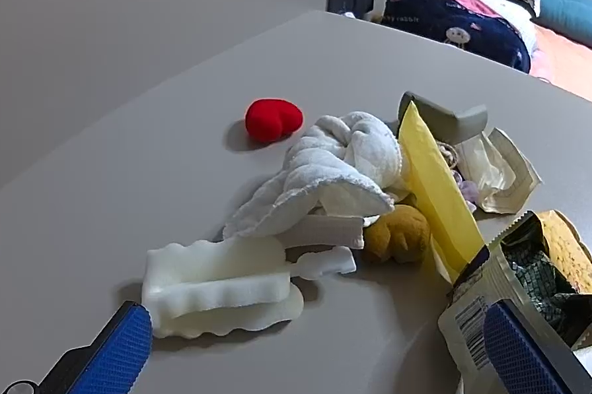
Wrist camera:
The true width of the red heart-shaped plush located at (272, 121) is 48 millimeters.
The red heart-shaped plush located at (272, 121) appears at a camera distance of 315 millimeters.
